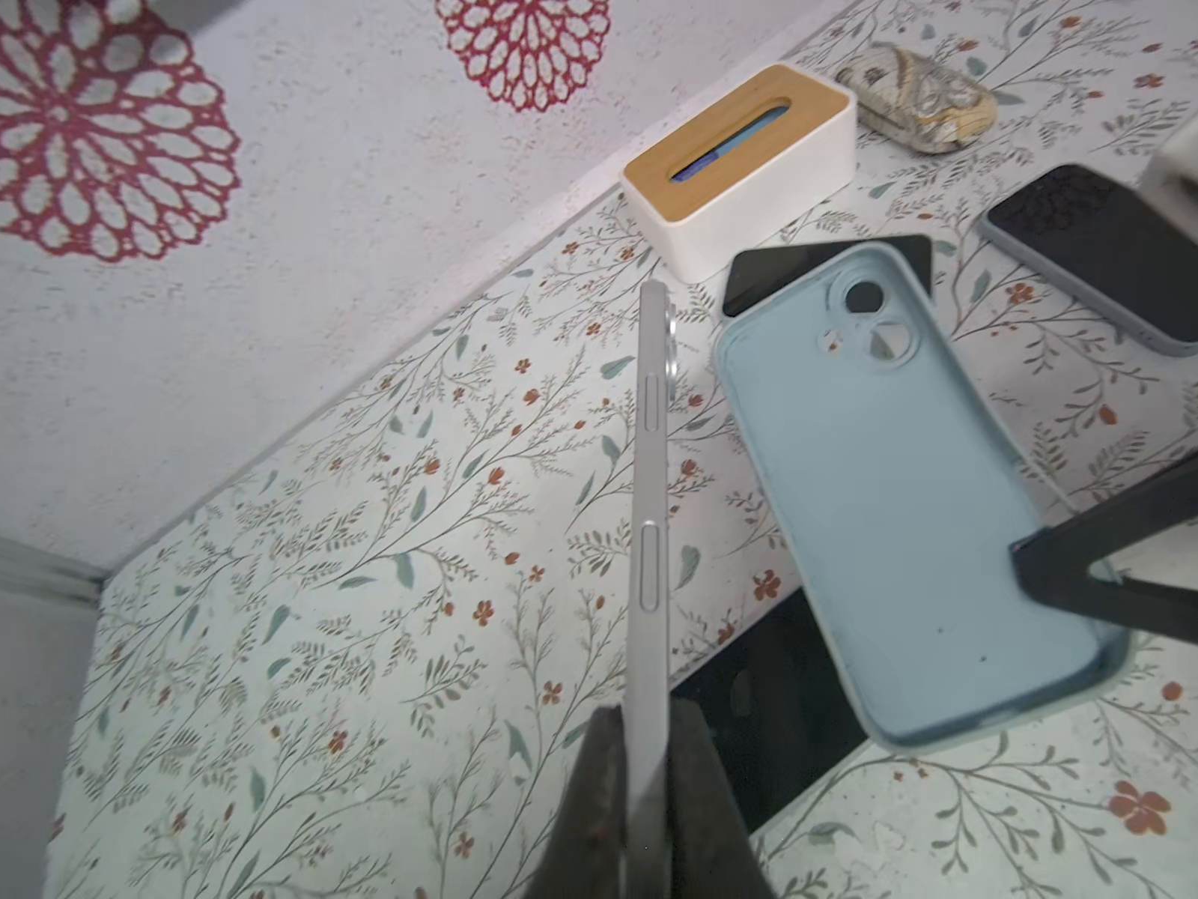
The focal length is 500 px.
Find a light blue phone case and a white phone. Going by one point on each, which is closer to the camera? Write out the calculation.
Light blue phone case: at (884, 457), depth ≈ 17.2 cm
White phone: at (645, 703), depth ≈ 8.2 cm
Depths: 8.2 < 17.2
Closer: white phone
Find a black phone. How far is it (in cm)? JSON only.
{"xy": [764, 270], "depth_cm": 40.9}
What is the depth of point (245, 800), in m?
0.353
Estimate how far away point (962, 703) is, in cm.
14.3
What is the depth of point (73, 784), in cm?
42.1
